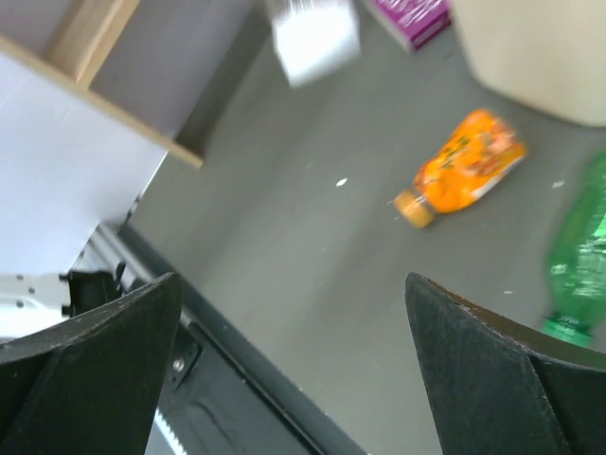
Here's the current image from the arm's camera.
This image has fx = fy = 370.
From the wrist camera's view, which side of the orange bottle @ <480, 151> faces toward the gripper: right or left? left
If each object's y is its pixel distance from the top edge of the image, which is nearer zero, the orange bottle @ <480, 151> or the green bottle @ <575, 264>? the orange bottle
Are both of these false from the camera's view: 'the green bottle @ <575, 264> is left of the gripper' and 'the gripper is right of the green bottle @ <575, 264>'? yes
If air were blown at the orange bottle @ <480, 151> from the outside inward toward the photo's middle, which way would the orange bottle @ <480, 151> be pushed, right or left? left
